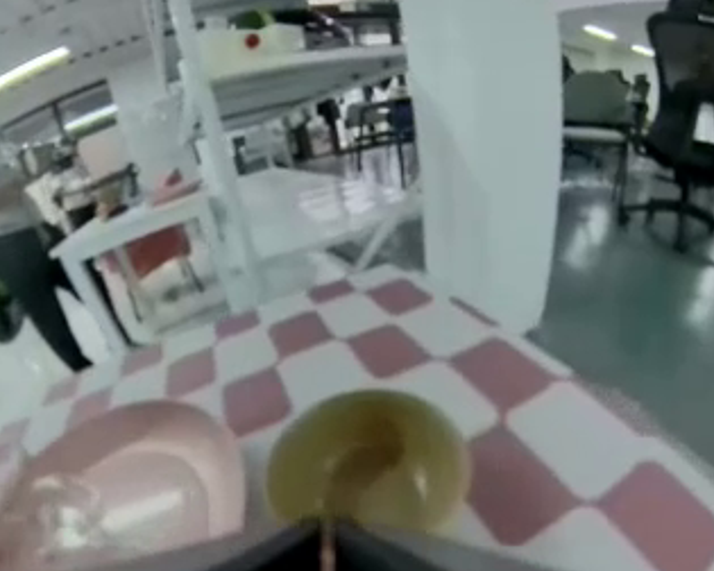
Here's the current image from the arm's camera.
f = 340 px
<question>How far off is the spot at (51, 397) from whoever took this picture?</question>
<answer>Approx. 34.2 cm.</answer>
<question>depth from camera for the spot at (567, 261)</question>
<answer>Approx. 139.4 cm.</answer>
<question>hey which is further back, the spot at (286, 343) or the spot at (404, 375)</question>
<answer>The spot at (286, 343).</answer>
<question>How far is it from the spot at (125, 476) over to the spot at (286, 343)?</question>
<answer>Approx. 21.7 cm.</answer>
<question>Depth reading at the spot at (125, 476)?</question>
<answer>Approx. 22.1 cm.</answer>
